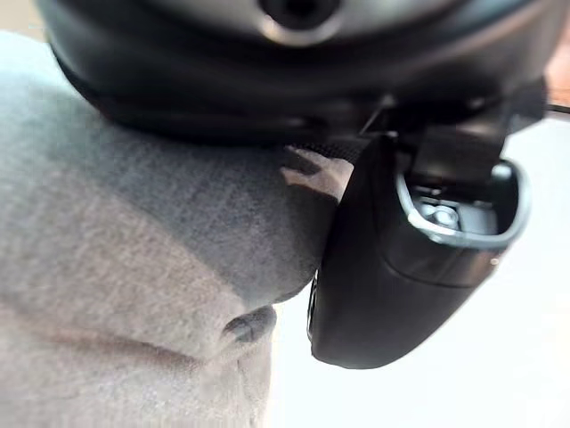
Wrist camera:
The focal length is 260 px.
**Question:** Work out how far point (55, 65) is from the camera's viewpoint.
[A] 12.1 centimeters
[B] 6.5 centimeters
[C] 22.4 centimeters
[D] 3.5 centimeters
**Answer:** [B] 6.5 centimeters

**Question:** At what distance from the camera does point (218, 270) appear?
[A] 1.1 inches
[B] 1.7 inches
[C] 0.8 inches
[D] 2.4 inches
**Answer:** [D] 2.4 inches

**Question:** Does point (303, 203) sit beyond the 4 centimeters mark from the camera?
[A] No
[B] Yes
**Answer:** [B] Yes

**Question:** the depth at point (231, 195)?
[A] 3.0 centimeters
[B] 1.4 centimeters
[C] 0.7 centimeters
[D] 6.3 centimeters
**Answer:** [D] 6.3 centimeters

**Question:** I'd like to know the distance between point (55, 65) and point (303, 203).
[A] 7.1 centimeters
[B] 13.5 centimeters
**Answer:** [A] 7.1 centimeters

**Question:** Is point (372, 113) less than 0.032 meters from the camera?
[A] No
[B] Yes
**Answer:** [A] No

